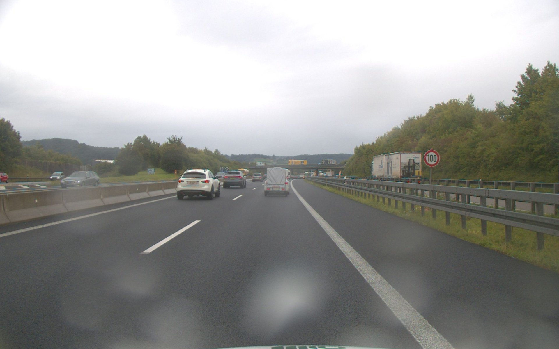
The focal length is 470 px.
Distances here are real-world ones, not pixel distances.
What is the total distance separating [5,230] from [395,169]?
165 feet

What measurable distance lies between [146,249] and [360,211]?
463 inches

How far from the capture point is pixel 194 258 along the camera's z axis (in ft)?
27.5

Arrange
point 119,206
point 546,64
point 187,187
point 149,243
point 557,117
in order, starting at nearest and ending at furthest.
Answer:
point 149,243 → point 119,206 → point 187,187 → point 557,117 → point 546,64

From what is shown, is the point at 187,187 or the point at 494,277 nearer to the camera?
the point at 494,277

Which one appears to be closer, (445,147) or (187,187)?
(187,187)

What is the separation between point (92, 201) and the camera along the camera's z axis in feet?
61.7

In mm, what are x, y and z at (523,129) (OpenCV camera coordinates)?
(21708, -3635, 42716)

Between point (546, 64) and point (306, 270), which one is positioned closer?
point (306, 270)

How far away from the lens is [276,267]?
7.70m

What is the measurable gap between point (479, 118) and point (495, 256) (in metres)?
61.6

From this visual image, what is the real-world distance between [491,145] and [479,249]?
146ft

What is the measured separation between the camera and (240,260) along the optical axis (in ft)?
27.4

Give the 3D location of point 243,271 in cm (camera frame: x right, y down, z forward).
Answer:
(-63, 150, 737)

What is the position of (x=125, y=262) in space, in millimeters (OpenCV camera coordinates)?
(-2665, 1457, 7922)

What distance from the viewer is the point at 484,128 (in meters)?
55.6

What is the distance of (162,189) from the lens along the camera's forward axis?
29987 millimetres

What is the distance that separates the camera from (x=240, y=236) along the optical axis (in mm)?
11358

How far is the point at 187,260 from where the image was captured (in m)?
8.26

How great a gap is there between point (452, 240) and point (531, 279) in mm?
4176

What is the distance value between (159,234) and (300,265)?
16.1 feet

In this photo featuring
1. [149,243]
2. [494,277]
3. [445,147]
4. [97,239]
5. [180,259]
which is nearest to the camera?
[494,277]

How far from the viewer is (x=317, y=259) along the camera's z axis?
8.55m
